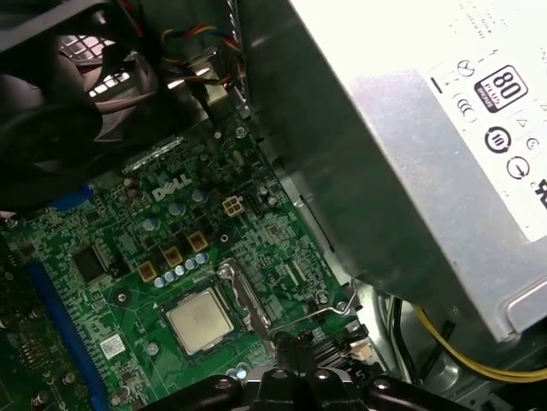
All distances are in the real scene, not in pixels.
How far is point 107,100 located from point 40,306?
0.127 m

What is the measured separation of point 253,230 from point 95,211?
10.4 cm

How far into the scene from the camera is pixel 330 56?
84 mm

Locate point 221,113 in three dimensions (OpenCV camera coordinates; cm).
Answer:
(-3.3, -6.2, 21.9)

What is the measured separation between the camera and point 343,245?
190mm

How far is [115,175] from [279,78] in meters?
0.140

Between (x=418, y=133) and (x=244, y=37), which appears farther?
(x=244, y=37)

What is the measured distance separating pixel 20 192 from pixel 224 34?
0.116m

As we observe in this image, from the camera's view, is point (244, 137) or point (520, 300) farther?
point (244, 137)

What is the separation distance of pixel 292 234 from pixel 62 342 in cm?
15.3

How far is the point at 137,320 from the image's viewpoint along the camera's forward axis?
21.4 cm

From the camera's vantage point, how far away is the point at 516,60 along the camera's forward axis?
84mm

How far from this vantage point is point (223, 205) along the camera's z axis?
0.211 m

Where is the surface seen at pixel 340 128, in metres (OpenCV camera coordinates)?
(0.020, -0.024, 0.100)

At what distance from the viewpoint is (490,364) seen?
0.742ft

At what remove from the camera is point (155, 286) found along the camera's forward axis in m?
0.216

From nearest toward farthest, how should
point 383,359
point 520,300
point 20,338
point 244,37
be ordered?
point 520,300
point 244,37
point 20,338
point 383,359

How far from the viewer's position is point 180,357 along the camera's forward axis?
212 millimetres

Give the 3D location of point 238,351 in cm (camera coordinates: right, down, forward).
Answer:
(-2.2, 8.9, 21.3)

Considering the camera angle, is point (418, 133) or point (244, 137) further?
point (244, 137)

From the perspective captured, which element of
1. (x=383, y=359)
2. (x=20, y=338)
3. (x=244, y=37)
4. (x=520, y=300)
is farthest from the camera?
(x=383, y=359)

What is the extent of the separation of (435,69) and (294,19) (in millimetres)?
38

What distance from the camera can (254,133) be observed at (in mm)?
231
